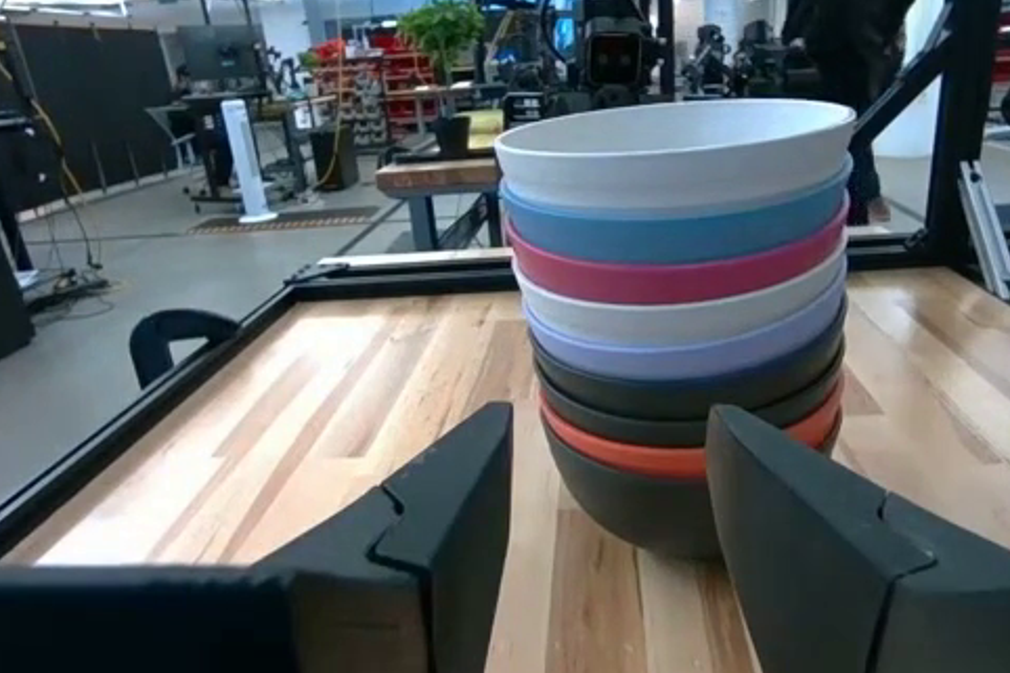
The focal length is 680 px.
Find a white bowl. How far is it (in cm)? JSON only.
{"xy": [677, 156], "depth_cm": 23.1}
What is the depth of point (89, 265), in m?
4.362
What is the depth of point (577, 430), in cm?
29.3
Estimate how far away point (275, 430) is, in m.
0.507
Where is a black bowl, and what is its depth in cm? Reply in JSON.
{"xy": [646, 399], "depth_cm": 27.3}
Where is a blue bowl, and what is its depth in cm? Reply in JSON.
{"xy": [581, 233], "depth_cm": 25.2}
